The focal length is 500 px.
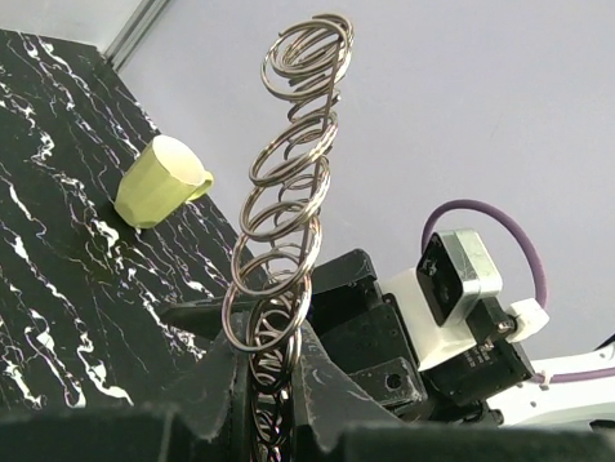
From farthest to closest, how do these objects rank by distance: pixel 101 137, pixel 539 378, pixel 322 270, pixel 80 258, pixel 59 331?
pixel 101 137 → pixel 80 258 → pixel 59 331 → pixel 539 378 → pixel 322 270

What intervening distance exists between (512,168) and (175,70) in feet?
1.922

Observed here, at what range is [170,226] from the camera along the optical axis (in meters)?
0.735

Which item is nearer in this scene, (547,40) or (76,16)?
(547,40)

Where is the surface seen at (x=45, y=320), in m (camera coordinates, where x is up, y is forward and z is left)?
(-0.090, 0.487, 0.264)

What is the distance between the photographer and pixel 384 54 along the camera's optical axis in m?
0.774

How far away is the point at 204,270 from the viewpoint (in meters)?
0.732

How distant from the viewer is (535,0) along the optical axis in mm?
696

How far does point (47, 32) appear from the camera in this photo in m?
0.791

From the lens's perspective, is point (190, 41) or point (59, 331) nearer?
point (59, 331)

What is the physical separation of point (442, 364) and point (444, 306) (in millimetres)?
69

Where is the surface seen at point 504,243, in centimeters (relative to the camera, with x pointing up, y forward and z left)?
(-1.9, 74.7, -28.7)

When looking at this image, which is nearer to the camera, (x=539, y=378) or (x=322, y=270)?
(x=322, y=270)

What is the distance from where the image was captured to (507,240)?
745 mm

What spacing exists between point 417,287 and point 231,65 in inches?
26.52

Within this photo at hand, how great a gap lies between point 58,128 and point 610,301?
812 millimetres

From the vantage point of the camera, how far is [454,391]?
0.326m

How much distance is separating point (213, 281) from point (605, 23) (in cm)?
62.2

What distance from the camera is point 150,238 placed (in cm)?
68.6

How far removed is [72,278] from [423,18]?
0.592 meters

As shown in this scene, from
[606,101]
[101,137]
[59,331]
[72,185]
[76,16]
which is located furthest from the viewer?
[76,16]

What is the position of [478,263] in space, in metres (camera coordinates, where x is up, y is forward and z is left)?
(-0.017, 0.264, -0.089)

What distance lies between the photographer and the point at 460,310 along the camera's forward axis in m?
0.265
